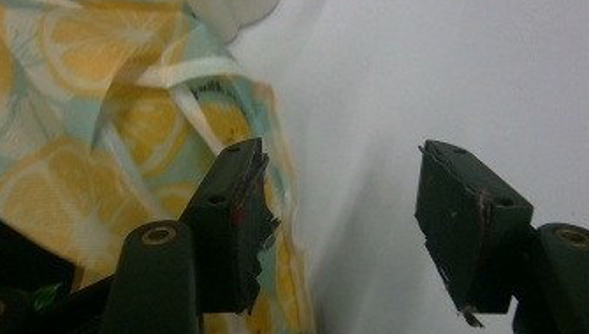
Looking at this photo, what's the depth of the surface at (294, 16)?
18.1 centimetres.
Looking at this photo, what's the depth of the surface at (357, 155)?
15.9 centimetres.
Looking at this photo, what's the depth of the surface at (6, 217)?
10.0 centimetres.
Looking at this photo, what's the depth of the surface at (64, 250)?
10.2 centimetres.
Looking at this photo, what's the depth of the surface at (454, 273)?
8.3 centimetres.
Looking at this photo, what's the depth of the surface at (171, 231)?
7.2 centimetres.
